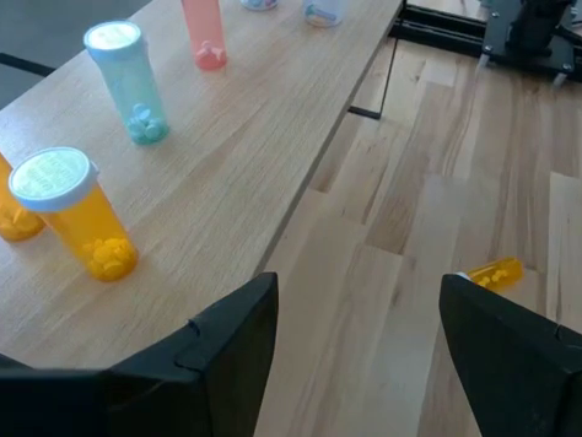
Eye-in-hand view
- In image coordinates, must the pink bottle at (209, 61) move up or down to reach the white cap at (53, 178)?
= down
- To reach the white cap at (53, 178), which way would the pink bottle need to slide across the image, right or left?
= left
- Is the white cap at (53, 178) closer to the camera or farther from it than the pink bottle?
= closer
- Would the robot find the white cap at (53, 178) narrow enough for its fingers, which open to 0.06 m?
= Yes
